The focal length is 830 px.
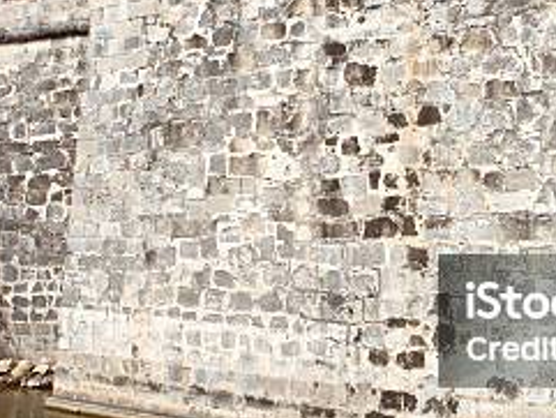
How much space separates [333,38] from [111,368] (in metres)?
5.64

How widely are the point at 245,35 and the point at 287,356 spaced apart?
410cm

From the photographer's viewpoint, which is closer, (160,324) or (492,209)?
(492,209)

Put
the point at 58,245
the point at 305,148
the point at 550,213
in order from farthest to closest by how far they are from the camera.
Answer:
the point at 58,245, the point at 305,148, the point at 550,213

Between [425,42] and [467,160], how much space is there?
1.43 metres

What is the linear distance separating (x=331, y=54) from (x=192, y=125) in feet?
7.65

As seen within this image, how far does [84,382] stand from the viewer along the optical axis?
40.3ft

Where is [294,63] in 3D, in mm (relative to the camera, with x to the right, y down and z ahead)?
(206, -1812, 10244)

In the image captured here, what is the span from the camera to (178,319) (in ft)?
36.7

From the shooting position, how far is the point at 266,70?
10.5 metres

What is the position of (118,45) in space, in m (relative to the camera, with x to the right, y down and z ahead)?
(-2.33, -2.42, 12.20)

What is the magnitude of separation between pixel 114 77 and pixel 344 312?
5.17 metres

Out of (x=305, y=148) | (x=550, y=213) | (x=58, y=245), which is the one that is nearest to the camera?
(x=550, y=213)

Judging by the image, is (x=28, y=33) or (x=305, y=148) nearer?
(x=305, y=148)

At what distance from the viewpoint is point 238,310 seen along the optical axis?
34.8ft

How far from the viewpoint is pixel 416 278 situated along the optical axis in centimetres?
915

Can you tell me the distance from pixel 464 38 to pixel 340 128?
1816 mm

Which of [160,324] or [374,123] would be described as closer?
[374,123]

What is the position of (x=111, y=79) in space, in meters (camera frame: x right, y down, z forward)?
(-2.44, -1.92, 12.30)

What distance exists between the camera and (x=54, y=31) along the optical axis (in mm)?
14679

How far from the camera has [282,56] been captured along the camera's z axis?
10354 millimetres

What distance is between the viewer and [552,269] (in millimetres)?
8283

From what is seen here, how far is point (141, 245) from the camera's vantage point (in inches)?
459
